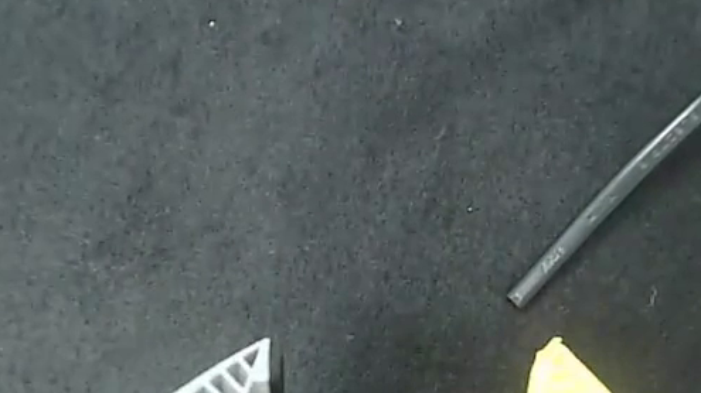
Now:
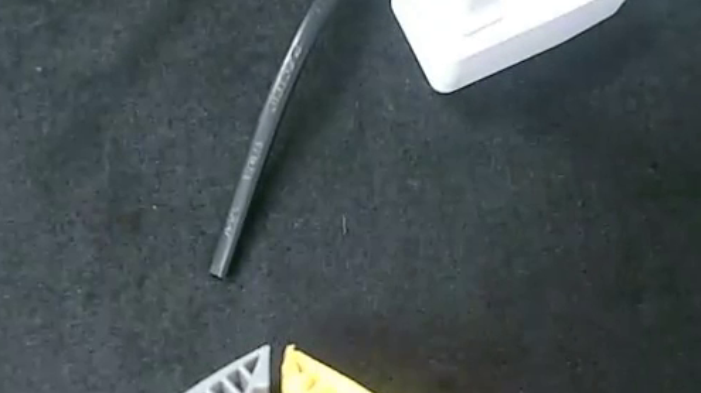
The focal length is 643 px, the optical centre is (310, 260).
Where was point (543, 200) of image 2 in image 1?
out of view
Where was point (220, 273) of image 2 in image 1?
[518, 302]
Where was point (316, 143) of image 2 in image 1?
[657, 203]
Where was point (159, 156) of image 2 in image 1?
[492, 158]
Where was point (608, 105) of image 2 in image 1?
out of view
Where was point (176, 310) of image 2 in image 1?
[460, 318]
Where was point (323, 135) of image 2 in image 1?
[668, 197]
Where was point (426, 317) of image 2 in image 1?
out of view
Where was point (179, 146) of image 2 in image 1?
[515, 155]
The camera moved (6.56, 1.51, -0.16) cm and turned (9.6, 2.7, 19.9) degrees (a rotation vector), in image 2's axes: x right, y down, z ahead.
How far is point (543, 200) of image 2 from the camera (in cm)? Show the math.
In image 1: out of view, so can't triangulate
Depth ~ 14.8 cm
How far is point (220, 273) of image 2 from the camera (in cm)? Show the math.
In image 1: (518, 302)
Lens distortion: small
With the camera's turn undone = (518, 302) rotated by (-9.6, -2.7, -19.9) degrees = (509, 340)
Shift in x = 509 - 220 = 289 px
Pixels from centre = 509 - 310 = 199 px
Depth = (focal length * move right - pixels from centre * move ahead) / shift = (643 * 6.56 - 199 * (-0.16)) / 289 = (4218.08 - (-31.84)) / 289 = 4249.92 / 289 = 14.7 cm
